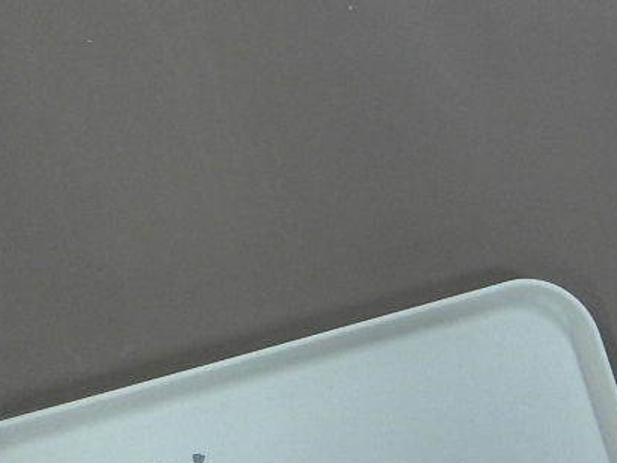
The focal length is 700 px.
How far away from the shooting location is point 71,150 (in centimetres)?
33.8

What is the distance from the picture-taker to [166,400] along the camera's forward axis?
32.2 centimetres

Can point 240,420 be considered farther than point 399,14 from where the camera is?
No

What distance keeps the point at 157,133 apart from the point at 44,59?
2.59 inches

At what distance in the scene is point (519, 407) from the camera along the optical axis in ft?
1.071

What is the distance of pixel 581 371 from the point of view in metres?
0.329

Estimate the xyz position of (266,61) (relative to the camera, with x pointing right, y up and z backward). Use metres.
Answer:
(-0.021, 0.085, -0.348)

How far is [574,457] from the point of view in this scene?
1.062 feet

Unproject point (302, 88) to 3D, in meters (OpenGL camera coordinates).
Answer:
(-0.003, 0.071, -0.346)

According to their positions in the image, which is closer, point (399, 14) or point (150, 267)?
point (150, 267)

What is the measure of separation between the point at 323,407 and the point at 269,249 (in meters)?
0.077

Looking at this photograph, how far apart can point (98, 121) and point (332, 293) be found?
13.9 centimetres

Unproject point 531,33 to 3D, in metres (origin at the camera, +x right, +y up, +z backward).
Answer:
(0.115, 0.102, -0.354)

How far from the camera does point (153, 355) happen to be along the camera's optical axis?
0.327m

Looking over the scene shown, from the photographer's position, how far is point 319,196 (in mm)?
339

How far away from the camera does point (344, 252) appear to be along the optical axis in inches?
13.23

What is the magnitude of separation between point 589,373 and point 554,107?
13.2cm

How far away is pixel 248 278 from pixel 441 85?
0.136 metres

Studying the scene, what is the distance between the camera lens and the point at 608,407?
1.054 ft

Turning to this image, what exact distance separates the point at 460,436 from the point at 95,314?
17.7 cm
